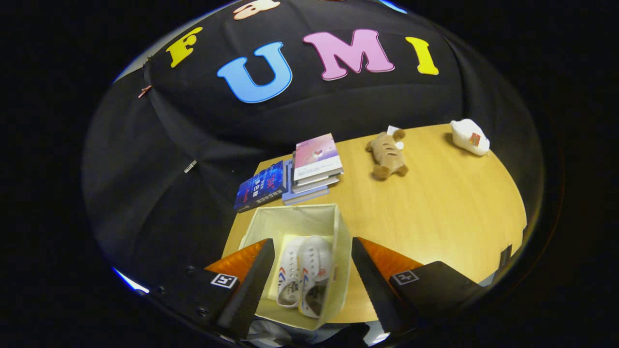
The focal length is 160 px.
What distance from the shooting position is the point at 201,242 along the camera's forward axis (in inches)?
26.66

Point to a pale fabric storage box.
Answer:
(341, 241)

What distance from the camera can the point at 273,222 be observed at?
1.220 feet

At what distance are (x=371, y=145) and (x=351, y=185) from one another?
210mm

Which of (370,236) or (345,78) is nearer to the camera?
(370,236)

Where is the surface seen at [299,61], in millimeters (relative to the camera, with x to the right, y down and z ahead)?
(-57, -547, 460)

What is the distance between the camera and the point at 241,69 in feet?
1.504

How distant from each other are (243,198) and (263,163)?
0.330m

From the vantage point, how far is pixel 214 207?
0.841m

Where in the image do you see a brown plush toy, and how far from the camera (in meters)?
(387, 154), 0.474 meters

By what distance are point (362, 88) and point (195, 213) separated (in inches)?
44.41

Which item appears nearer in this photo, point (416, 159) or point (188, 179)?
point (416, 159)

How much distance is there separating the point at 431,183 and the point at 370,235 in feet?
0.884

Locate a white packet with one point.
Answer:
[469,137]

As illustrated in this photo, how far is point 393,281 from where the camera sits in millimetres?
66

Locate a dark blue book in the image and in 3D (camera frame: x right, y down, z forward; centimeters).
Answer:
(261, 190), at (-19.2, 4.4, 56.4)

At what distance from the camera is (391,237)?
1.133 feet

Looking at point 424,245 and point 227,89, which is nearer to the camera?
point 424,245

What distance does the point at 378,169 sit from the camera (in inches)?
18.33

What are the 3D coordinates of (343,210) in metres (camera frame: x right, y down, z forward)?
(0.090, 0.106, 0.464)

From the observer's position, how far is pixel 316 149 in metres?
0.575
